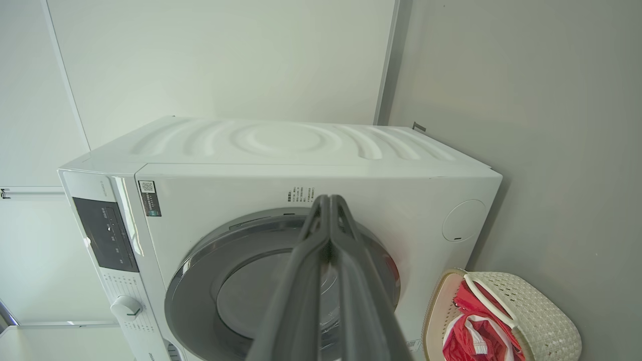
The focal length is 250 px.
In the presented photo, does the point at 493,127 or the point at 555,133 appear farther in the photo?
the point at 493,127

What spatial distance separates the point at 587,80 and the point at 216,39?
3.322ft

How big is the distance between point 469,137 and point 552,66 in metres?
0.242

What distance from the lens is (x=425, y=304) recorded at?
60.2 cm

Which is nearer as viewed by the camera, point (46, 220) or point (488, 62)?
point (488, 62)

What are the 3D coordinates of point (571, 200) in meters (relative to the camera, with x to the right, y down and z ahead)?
(0.438, 0.002, 0.409)

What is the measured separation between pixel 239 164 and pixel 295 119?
0.611 meters

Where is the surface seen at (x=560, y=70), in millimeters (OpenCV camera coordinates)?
(449, -242, 433)

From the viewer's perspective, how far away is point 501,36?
1.866 ft

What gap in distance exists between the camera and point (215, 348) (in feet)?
1.842

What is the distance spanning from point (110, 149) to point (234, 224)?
325 mm

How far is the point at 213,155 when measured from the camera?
0.506m

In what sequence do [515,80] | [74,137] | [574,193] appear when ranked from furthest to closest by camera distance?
[74,137]
[515,80]
[574,193]

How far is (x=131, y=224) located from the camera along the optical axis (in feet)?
1.473

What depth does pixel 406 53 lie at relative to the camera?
98.8 centimetres

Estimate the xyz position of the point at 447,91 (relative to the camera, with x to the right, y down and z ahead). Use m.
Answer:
(0.409, -0.350, 0.779)

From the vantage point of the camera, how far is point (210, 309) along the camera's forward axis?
0.522m

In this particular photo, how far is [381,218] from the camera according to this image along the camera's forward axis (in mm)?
482

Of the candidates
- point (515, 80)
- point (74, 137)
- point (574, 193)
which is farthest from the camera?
point (74, 137)

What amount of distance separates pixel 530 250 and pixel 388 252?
0.282 m

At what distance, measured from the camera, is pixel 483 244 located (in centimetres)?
55.4

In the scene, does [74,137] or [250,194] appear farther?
[74,137]

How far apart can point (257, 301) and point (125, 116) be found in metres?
0.913
